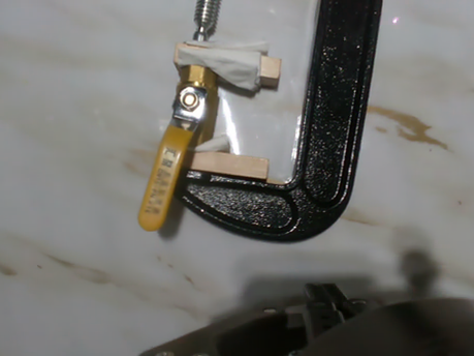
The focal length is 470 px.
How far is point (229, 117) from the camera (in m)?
0.356
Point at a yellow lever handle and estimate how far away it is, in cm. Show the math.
Location: (175, 144)
Edge pixels: (147, 230), (179, 129)
Size in pixels = √((179 − 147)² + (230 − 129)²) = 106 px
Real size ≈ 6.7 cm
Depth = focal length × real size ÷ size in pixels = 470 × 6.7 ÷ 106 = 29.7 cm
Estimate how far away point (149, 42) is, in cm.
35.7
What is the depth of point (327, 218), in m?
0.341
